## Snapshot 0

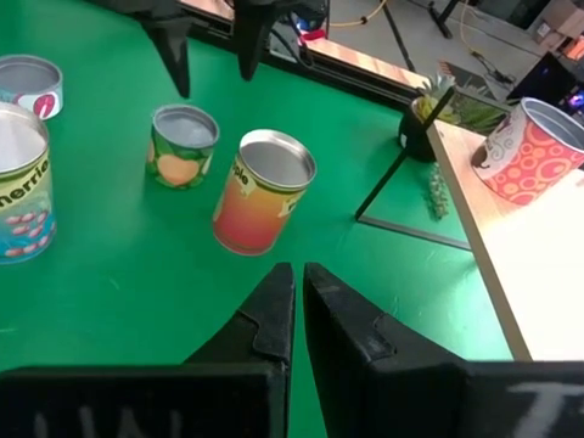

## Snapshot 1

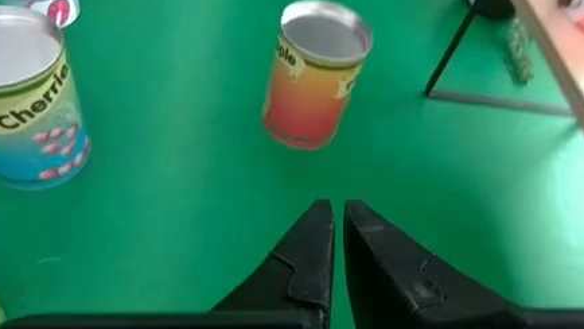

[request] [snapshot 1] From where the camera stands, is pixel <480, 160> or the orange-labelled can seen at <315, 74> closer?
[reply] the orange-labelled can seen at <315, 74>
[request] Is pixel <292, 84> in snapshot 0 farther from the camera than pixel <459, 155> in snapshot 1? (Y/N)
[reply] Y
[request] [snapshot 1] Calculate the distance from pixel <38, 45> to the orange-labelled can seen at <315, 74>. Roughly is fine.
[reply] ~7 inches
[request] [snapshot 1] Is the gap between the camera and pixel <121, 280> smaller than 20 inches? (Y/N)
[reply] Y
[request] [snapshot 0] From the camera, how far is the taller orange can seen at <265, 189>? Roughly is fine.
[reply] ~12 inches
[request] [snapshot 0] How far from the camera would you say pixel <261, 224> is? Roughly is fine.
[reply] ~14 inches
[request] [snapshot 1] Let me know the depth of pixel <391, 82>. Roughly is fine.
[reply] ~17 inches
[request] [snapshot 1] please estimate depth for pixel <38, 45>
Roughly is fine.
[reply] ~10 inches
